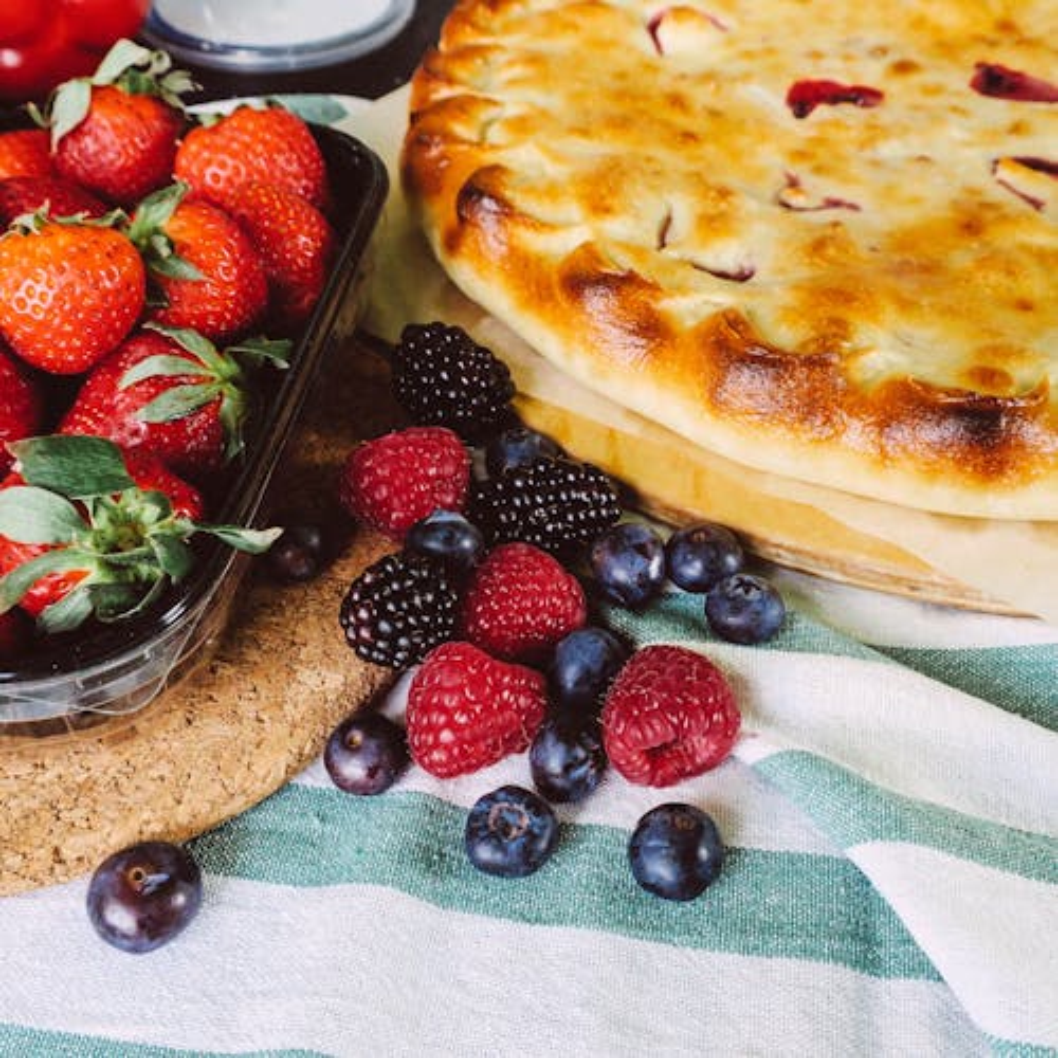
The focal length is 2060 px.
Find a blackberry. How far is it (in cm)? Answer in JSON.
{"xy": [546, 504], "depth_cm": 35.7}
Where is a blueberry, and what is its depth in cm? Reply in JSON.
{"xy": [144, 896], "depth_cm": 30.7}
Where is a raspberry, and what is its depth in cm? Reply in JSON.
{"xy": [669, 716], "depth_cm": 32.1}
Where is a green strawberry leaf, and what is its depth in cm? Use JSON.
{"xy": [73, 464], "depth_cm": 30.1}
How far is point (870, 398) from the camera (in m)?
0.352
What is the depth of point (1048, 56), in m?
0.439
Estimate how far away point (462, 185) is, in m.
0.399
